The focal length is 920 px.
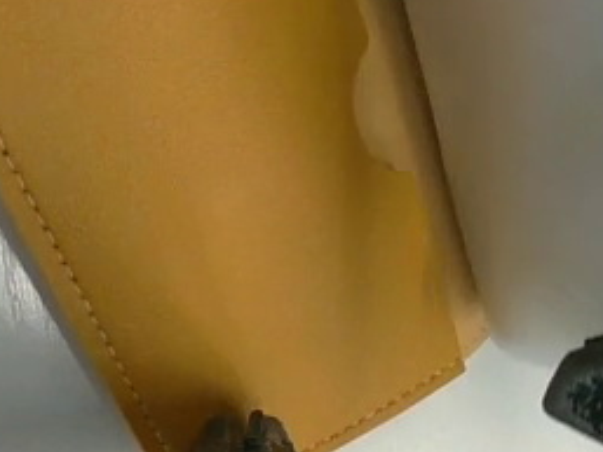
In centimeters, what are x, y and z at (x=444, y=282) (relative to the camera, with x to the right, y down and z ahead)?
(2.6, 1.1, 16.9)

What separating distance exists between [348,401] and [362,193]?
0.121ft

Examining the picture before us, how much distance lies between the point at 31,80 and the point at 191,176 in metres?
0.027

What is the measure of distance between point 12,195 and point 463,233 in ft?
0.264

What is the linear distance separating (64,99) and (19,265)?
24 mm

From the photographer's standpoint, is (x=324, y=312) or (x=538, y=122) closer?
(x=538, y=122)

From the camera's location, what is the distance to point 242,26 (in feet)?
0.452

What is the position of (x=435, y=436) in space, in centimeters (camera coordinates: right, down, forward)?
(2.7, 4.2, 18.2)

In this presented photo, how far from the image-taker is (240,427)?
134mm

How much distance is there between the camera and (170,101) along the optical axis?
0.436ft

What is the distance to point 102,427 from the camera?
0.452ft

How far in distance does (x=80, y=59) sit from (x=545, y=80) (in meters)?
0.063

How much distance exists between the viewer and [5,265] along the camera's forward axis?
125 millimetres

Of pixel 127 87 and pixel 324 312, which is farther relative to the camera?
pixel 324 312

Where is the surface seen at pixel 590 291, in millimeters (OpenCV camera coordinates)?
(43, 10, 141)

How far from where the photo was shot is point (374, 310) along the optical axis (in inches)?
6.30

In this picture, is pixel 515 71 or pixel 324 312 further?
pixel 324 312

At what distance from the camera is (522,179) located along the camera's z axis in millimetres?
140

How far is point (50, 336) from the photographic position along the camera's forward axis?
130 mm

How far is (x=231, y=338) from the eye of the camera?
0.145 metres

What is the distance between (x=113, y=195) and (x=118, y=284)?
0.043ft
